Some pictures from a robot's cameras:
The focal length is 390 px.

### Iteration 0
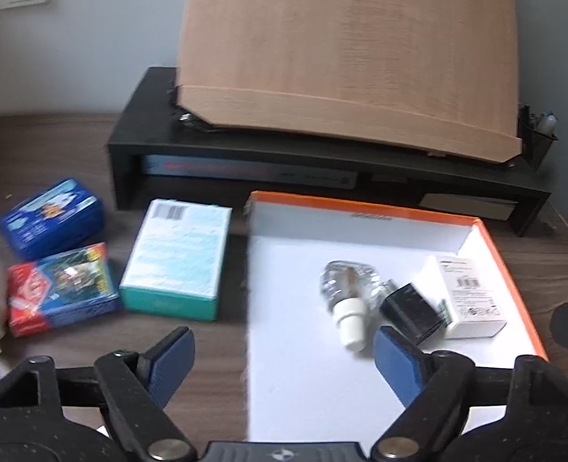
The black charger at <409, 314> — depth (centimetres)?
Along the camera's viewing axis, the black charger at <409, 314> is 28.7cm out.

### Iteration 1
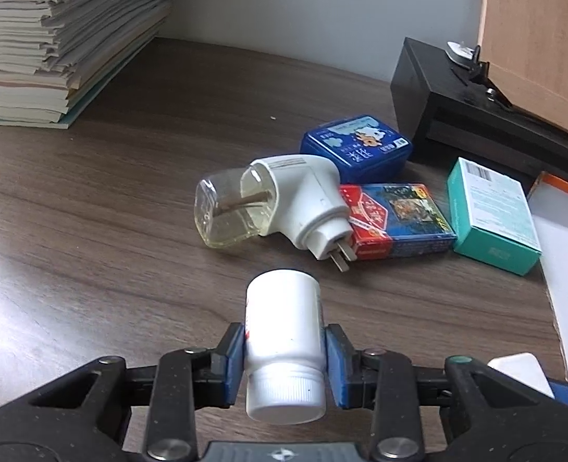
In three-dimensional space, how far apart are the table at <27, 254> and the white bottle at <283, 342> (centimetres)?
The vector from the table at <27, 254> to the white bottle at <283, 342> has a length of 18.3cm.
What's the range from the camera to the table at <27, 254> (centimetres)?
The camera sees the table at <27, 254> at a depth of 20.9cm.
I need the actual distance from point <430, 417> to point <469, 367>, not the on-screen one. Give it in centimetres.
The direct distance between point <430, 417> and point <469, 367> works out to 11.4cm.

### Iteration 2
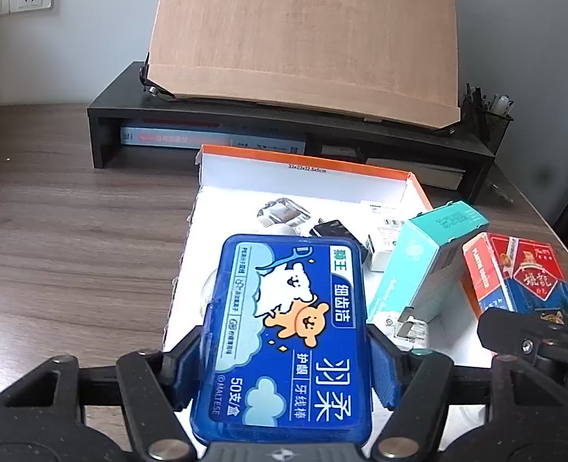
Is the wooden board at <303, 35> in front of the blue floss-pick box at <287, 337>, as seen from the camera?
nope
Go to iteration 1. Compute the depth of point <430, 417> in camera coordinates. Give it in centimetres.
The camera depth at point <430, 417> is 17.9cm.
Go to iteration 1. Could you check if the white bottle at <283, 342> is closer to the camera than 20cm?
yep
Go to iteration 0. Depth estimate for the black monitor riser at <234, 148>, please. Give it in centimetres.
Relative to the camera, the black monitor riser at <234, 148> sits at a depth of 31.9cm.
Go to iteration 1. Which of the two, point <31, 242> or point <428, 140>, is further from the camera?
Out of point <31, 242> and point <428, 140>, the one further from the camera is point <428, 140>.
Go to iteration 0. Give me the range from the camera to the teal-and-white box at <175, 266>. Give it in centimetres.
The camera depth at the teal-and-white box at <175, 266> is 27.5cm.
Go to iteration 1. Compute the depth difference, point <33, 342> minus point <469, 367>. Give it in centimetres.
Seen from the camera, point <33, 342> lies further off than point <469, 367> by about 8.3cm.
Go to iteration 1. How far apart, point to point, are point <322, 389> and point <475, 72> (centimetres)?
The distance from point <322, 389> to point <475, 72> is 33.2cm.
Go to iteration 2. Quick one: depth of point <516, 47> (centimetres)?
Point <516, 47> has a depth from the camera of 55.0cm.
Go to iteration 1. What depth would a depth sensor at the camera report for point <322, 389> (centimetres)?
The estimated depth of point <322, 389> from the camera is 12.7cm.
